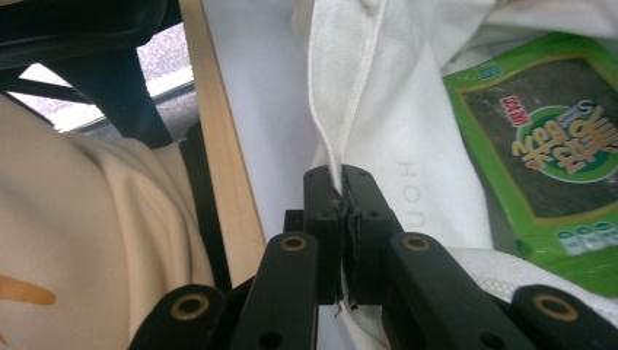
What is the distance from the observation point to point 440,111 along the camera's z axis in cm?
17.5

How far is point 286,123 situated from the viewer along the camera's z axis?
0.24 metres

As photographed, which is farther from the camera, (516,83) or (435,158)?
(516,83)

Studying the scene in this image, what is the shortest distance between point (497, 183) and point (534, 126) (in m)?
0.05

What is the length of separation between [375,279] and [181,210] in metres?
0.27

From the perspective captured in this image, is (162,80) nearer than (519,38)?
No

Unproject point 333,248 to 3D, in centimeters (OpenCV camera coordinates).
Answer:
(0.6, 1.9, 8.2)

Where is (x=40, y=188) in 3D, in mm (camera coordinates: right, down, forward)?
(-211, 11, 248)

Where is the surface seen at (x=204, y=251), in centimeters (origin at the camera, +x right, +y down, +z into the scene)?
(-9.7, 7.2, 29.7)

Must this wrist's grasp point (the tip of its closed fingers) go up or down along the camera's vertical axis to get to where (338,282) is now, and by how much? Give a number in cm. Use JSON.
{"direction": "down", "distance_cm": 2.2}

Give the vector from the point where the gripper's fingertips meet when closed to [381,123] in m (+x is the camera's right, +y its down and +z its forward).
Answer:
(0.028, -0.033, 0.050)

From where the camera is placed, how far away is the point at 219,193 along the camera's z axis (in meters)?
0.25

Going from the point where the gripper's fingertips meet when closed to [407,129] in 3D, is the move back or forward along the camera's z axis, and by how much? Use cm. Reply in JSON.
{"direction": "forward", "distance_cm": 5.4}

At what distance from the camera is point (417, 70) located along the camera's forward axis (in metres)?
0.18

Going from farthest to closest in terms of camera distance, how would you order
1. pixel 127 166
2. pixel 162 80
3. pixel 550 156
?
pixel 162 80, pixel 127 166, pixel 550 156

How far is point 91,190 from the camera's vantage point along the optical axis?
27.7cm

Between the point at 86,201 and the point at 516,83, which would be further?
the point at 86,201

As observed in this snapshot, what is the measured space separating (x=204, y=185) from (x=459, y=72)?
25.8 centimetres

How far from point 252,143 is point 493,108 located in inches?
6.48

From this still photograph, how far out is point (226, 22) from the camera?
312mm

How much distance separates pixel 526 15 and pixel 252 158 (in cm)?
20.2

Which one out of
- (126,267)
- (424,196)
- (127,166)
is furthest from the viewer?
(127,166)

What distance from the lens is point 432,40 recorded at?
7.79 inches

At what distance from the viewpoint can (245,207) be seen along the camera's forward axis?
0.23m

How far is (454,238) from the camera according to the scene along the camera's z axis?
150 millimetres

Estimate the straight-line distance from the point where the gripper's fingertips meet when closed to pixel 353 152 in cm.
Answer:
4.9

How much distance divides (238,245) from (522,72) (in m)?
0.22
